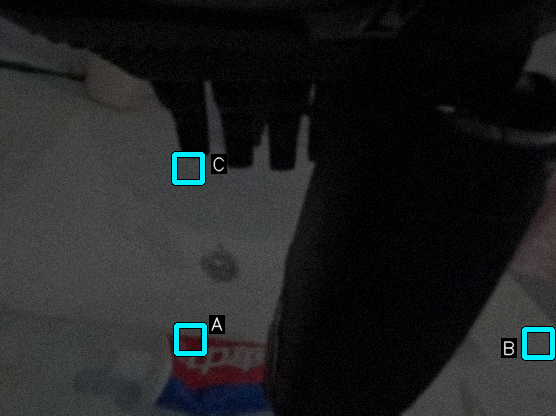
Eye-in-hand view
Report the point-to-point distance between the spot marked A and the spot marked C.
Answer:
0.317 m
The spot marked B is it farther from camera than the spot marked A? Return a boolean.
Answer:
true
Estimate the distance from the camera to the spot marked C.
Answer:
0.525 m
